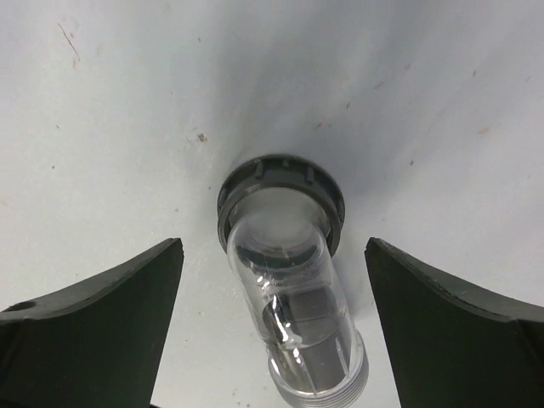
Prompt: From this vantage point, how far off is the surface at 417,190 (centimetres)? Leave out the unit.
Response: 18.3

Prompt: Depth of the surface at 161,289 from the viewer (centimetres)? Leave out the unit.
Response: 12.3

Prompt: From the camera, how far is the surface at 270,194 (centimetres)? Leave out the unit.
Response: 15.1

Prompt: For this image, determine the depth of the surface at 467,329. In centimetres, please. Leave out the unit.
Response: 7.1

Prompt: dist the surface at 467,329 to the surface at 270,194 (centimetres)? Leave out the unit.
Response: 9.6

